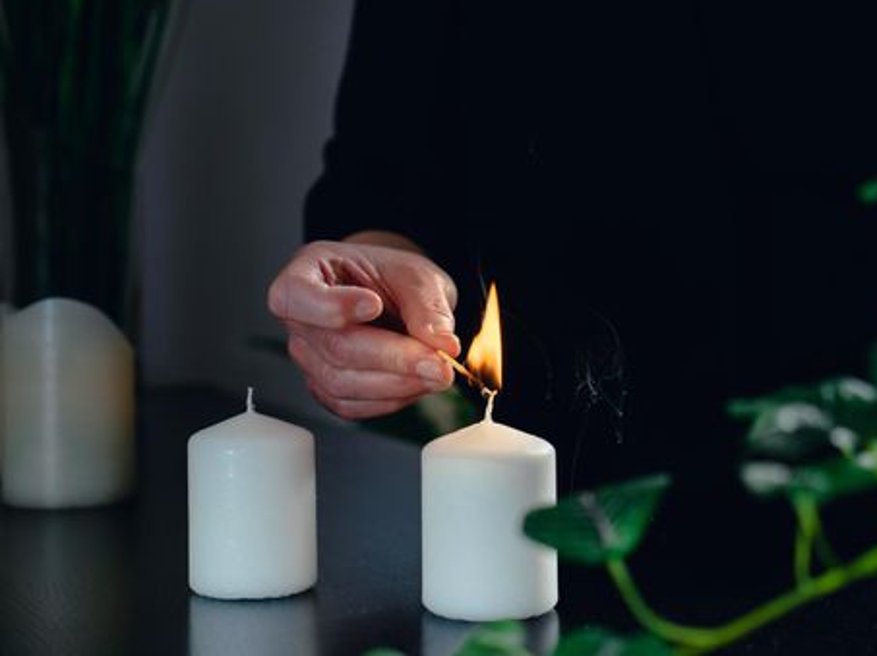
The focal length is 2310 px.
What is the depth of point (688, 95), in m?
1.595
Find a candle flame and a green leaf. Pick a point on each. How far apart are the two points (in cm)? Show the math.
Candle flame: pixel (488, 345), depth ~ 120.1 cm
Green leaf: pixel (810, 417), depth ~ 82.1 cm
Gap across the image ~ 12.0 cm
Depth gap = 120.1 - 82.1 = 38.0 cm
Total distance = sqrt(gap across the image**2 + depth gap**2) = sqrt(12.0**2 + 38.0**2) = 39.8 cm
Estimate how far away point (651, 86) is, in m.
1.607
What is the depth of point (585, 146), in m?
1.630
